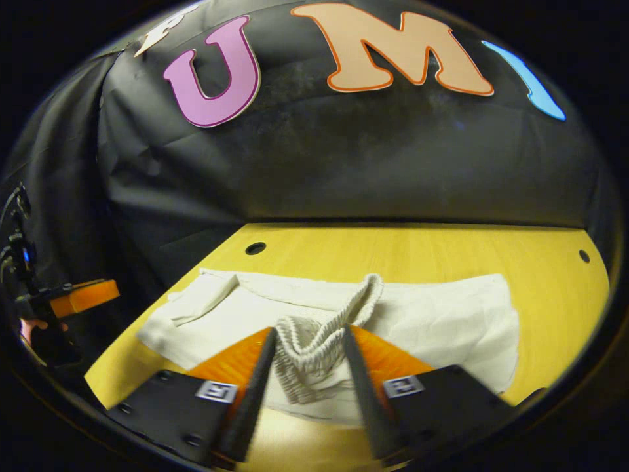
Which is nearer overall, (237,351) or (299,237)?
(237,351)

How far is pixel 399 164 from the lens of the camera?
39.9 centimetres

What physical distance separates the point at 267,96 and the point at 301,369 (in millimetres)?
514

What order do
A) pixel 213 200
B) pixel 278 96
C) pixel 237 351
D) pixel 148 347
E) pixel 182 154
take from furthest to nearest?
pixel 213 200, pixel 182 154, pixel 278 96, pixel 148 347, pixel 237 351

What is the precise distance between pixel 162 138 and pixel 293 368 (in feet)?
2.026

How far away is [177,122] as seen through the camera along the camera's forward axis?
1.222 ft

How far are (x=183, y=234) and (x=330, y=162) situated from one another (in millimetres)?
542

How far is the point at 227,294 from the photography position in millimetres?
373

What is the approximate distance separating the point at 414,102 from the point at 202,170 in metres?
0.536

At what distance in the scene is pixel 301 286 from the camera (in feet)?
1.164

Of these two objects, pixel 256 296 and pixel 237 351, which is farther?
pixel 256 296

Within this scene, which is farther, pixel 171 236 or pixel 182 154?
pixel 171 236

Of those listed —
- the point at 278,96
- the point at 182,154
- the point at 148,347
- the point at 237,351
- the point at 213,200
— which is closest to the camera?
the point at 237,351

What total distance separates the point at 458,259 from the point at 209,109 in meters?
0.653

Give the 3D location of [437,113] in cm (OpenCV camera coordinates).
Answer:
(24.7, -27.8, 29.7)

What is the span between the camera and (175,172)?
0.475 m

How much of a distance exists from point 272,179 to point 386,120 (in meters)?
0.312

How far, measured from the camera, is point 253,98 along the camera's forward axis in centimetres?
35.2

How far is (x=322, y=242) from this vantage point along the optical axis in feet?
1.699

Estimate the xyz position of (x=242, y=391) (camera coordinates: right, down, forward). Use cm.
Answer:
(-2.8, 7.1, 5.9)

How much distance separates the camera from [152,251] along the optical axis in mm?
597

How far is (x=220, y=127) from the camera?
0.403m

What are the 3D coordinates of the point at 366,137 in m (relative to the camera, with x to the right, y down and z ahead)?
(0.109, -0.230, 0.382)
